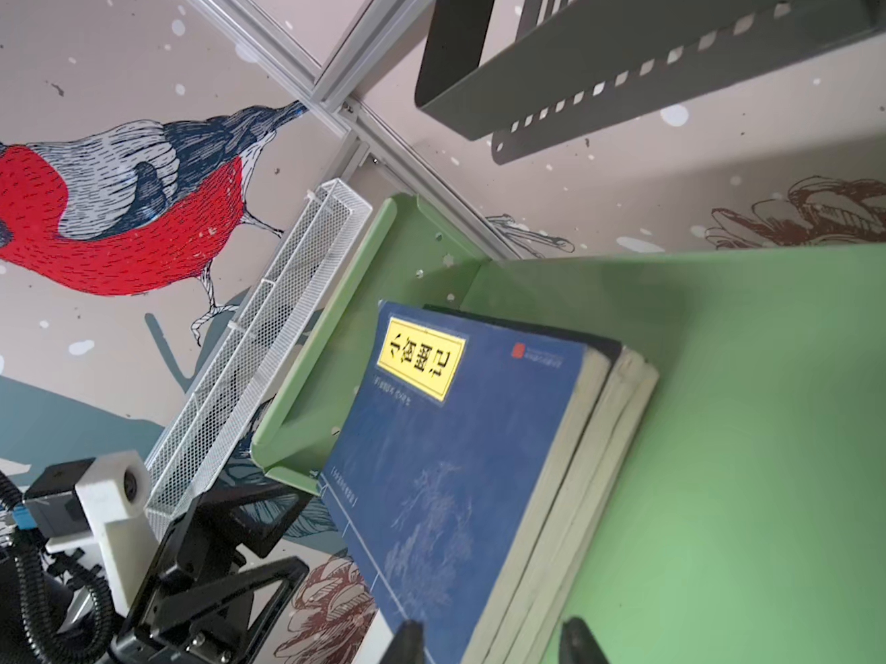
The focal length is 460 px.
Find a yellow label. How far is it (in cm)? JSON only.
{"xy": [419, 355], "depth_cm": 25.1}
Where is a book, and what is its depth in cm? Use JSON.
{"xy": [477, 397], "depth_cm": 19.9}
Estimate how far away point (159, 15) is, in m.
0.514
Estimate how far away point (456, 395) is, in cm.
21.1
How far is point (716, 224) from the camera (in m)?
0.478
